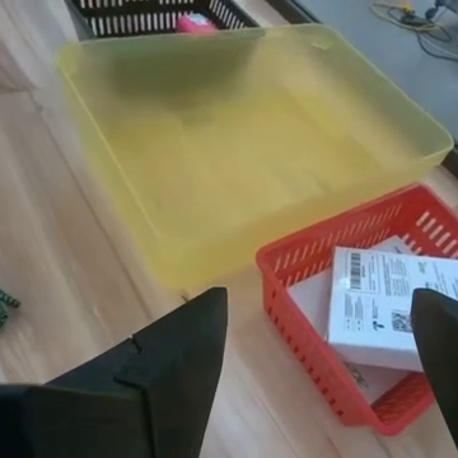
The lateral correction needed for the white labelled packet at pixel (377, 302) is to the right.
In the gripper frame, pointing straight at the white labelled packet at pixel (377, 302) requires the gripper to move down.
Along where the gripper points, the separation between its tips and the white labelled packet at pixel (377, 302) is 0.107 m.
